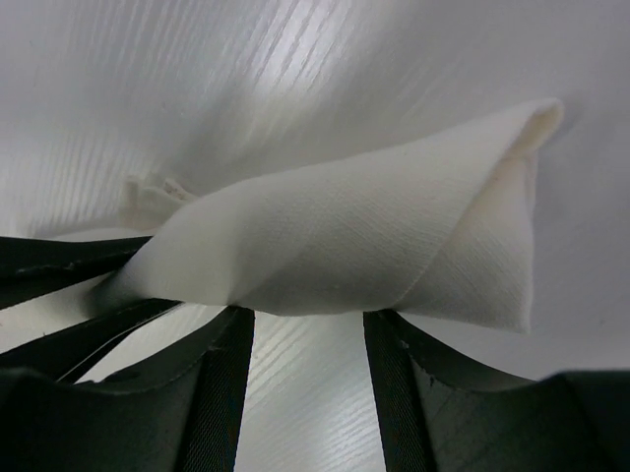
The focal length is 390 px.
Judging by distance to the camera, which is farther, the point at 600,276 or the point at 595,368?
the point at 600,276

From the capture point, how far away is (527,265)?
0.392 ft

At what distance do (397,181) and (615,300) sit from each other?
0.08 meters

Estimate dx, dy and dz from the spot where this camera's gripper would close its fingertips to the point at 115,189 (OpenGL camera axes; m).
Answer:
(-0.087, 0.042, -0.024)

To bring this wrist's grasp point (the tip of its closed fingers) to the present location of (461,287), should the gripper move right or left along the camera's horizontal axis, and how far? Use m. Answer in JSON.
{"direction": "right", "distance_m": 0.048}

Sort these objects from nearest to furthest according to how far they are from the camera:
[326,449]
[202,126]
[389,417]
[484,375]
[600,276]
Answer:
[484,375] → [389,417] → [600,276] → [202,126] → [326,449]

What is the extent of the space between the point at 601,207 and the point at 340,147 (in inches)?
3.20

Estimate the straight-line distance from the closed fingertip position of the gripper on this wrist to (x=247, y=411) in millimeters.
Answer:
103

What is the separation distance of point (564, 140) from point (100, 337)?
5.84 inches

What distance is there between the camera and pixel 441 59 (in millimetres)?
110

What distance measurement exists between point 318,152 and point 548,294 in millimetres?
92

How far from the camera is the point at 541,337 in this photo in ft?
0.45

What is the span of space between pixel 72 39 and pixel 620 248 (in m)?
0.21

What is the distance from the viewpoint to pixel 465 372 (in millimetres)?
65

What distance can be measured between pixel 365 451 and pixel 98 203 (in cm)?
17.9

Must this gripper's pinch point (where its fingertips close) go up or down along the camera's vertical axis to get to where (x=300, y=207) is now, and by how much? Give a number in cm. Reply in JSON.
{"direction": "up", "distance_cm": 3.0}

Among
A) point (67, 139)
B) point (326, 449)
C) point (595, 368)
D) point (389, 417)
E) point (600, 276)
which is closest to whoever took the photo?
point (595, 368)

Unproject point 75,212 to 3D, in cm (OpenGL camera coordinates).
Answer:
(-11.8, 1.2, -18.9)

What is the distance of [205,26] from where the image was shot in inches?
5.05

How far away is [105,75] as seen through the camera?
149 mm

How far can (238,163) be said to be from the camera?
14.7 cm

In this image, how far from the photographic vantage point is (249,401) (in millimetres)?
206

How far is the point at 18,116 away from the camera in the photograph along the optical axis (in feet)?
0.57

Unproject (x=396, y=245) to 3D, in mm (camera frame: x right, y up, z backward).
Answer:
(24, -2, -112)

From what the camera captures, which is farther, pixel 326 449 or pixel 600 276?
pixel 326 449

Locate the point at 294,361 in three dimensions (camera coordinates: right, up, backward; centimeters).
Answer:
(-0.9, -5.9, -18.2)

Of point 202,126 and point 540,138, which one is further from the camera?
point 202,126
